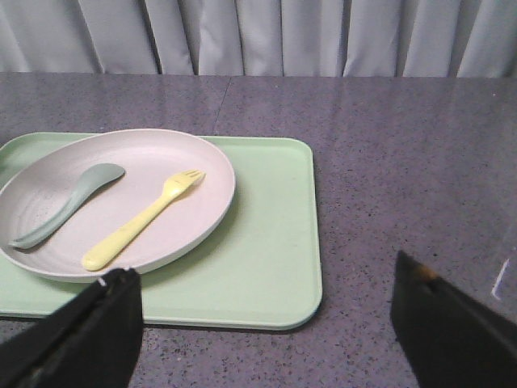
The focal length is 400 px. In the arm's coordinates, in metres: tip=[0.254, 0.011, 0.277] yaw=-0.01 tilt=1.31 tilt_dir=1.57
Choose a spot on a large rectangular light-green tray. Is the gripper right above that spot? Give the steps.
Large rectangular light-green tray: pixel (252, 276)
Where the gripper would land: below the image
Gap right in the image ≈ -0.016 m
Gap up in the image ≈ 0.152 m
Image right, in the arm's axes = (cos(yaw), sin(yaw)) = (cos(-0.01), sin(-0.01)) = (1.000, -0.010)
Image up, in the arm's axes = (-sin(yaw), cos(yaw)) = (0.010, 1.000)
Move = gap right × image right + gap up × image up = -0.016 × (1.000, -0.010) + 0.152 × (0.010, 1.000) = (-0.014, 0.152) m
New position = tip + move = (0.254, 0.011) + (-0.014, 0.152) = (0.240, 0.163) m
Length of the move = √((-0.014)² + 0.152²) = 0.153 m
Lined up (within 0.02 m)? 0.153 ≥ 0.02, so no
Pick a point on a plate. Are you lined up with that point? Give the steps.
Plate: pixel (151, 153)
Where the gripper would land: below the image
Gap right in the image ≈ -0.135 m
Gap up in the image ≈ 0.329 m
Image right, in the arm's axes = (cos(yaw), sin(yaw)) = (cos(-0.01), sin(-0.01)) = (1.000, -0.010)
Image up, in the arm's axes = (-sin(yaw), cos(yaw)) = (0.010, 1.000)
Move = gap right × image right + gap up × image up = -0.135 × (1.000, -0.010) + 0.329 × (0.010, 1.000) = (-0.132, 0.330) m
New position = tip + move = (0.254, 0.011) + (-0.132, 0.330) = (0.122, 0.341) m
Length of the move = √((-0.132)² + 0.330²) = 0.355 m
Lined up (within 0.02 m)? 0.355 ≥ 0.02, so no
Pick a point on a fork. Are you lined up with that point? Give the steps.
Fork: pixel (95, 259)
Where the gripper would land: below the image
Gap right in the image ≈ -0.153 m
Gap up in the image ≈ 0.171 m
Image right, in the arm's axes = (cos(yaw), sin(yaw)) = (cos(-0.01), sin(-0.01)) = (1.000, -0.010)
Image up, in the arm's axes = (-sin(yaw), cos(yaw)) = (0.010, 1.000)
Move = gap right × image right + gap up × image up = -0.153 × (1.000, -0.010) + 0.171 × (0.010, 1.000) = (-0.151, 0.173) m
New position = tip + move = (0.254, 0.011) + (-0.151, 0.173) = (0.103, 0.184) m
Length of the move = √((-0.151)² + 0.173²) = 0.230 m
Lined up (within 0.02 m)? 0.230 ≥ 0.02, so no
